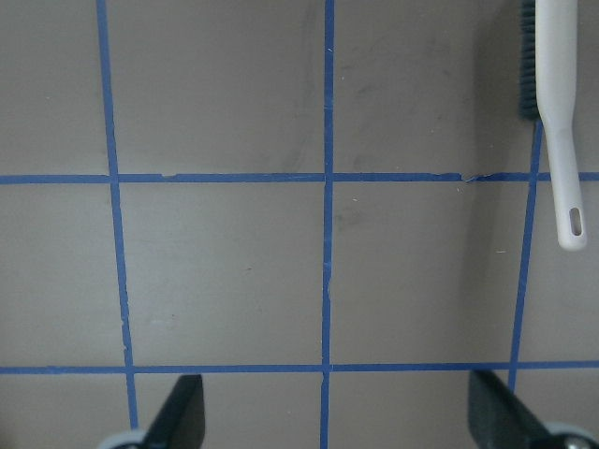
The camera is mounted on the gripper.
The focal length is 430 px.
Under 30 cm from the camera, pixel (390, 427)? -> no
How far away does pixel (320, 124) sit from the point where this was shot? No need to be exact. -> approximately 49 cm
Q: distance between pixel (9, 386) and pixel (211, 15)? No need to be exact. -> approximately 52 cm
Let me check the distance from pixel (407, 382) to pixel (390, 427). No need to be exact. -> approximately 7 cm
